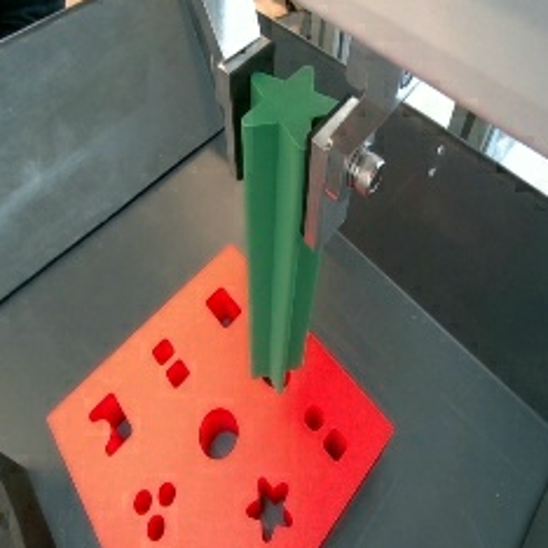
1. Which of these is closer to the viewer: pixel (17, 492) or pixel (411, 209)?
pixel (17, 492)
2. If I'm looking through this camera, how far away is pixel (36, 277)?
~46.8 cm
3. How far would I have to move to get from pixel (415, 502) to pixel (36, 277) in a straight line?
~48.8 cm
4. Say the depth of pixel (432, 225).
~38.3 cm
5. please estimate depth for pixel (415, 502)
~34.9 cm
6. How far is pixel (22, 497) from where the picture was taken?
~32.0 cm
